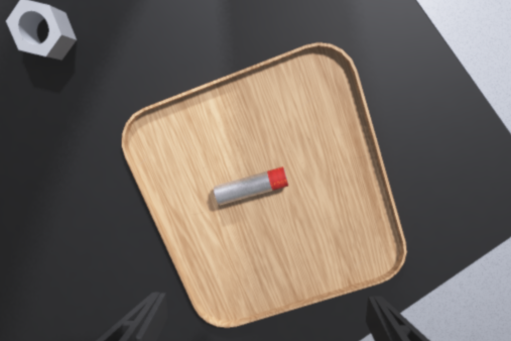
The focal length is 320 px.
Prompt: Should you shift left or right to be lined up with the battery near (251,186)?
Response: left

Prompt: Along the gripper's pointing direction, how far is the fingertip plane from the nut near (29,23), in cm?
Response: around 18.1 cm

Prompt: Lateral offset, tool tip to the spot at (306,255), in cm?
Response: right 3.7 cm

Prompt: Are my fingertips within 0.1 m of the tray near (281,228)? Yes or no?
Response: no

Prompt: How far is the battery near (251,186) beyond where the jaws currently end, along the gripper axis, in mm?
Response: around 163 mm

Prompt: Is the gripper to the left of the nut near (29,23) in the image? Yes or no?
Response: no

